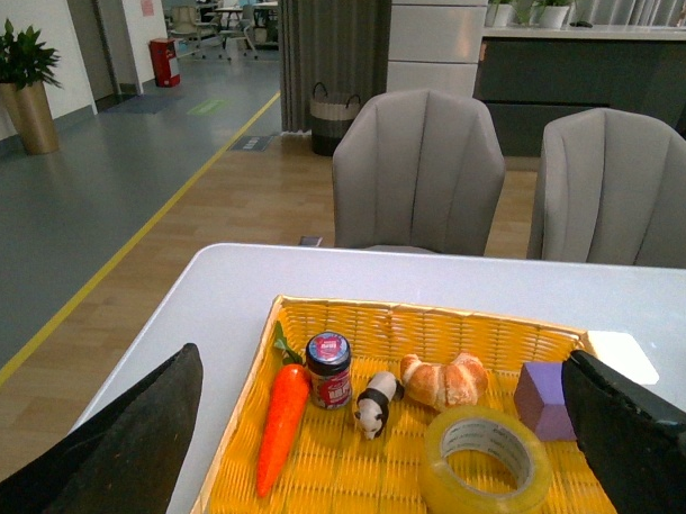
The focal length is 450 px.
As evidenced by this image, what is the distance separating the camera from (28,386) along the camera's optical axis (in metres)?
1.449

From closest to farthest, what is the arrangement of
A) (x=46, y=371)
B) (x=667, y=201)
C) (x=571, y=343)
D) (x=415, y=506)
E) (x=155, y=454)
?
1. (x=155, y=454)
2. (x=415, y=506)
3. (x=571, y=343)
4. (x=667, y=201)
5. (x=46, y=371)

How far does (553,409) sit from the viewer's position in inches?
17.20

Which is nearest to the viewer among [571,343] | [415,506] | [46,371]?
[415,506]

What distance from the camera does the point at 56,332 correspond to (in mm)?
1680

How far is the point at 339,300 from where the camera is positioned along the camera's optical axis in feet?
1.826

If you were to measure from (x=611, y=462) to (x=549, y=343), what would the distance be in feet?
1.658

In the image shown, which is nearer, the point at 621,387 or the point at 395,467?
the point at 621,387

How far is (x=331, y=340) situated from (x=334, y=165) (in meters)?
0.676

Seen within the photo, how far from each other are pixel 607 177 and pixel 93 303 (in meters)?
1.870

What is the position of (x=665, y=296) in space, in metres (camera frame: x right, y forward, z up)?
(0.521, 0.724, -0.064)

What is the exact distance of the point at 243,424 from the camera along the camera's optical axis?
0.415m

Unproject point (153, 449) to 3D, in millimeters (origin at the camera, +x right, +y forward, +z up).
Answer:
(-33, 77, -34)

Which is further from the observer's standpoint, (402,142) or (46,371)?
(46,371)

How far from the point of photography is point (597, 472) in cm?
8.7

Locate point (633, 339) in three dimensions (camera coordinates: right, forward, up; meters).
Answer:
(0.402, 0.617, -0.113)

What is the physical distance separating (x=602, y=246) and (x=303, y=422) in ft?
2.850

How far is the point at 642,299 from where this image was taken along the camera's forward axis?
2.349ft

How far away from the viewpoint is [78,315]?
177.0 cm

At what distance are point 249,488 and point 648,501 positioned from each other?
1.268 feet

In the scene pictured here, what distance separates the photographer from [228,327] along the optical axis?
641mm

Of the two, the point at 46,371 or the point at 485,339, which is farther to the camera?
the point at 46,371

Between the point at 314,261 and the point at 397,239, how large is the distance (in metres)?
0.401
